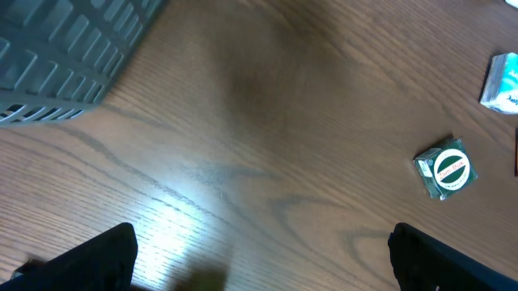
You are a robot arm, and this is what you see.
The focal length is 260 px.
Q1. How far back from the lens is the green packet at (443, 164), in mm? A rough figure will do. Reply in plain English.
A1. About 350mm.

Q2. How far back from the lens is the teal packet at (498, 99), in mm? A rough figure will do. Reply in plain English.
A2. About 357mm.

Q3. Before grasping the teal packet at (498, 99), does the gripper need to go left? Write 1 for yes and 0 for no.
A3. 0

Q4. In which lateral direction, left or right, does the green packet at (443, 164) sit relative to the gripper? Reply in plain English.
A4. The answer is right.

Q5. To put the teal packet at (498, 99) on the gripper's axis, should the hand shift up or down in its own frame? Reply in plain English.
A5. The gripper should go down.

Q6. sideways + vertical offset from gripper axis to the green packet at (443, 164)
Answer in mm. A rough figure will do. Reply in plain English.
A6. Move the gripper 245mm right and 104mm down.

